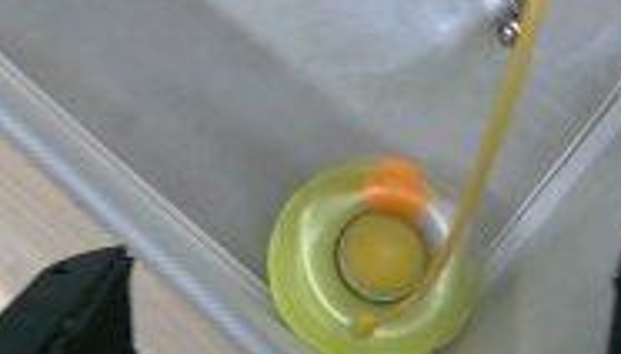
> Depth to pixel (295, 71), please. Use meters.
0.357 meters
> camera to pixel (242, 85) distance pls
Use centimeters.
35.7 centimeters
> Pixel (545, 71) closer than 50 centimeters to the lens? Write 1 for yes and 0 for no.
1
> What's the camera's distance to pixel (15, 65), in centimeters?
36.3 centimeters
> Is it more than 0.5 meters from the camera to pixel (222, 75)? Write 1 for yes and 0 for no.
0
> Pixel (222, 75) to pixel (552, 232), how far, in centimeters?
17.0 centimeters
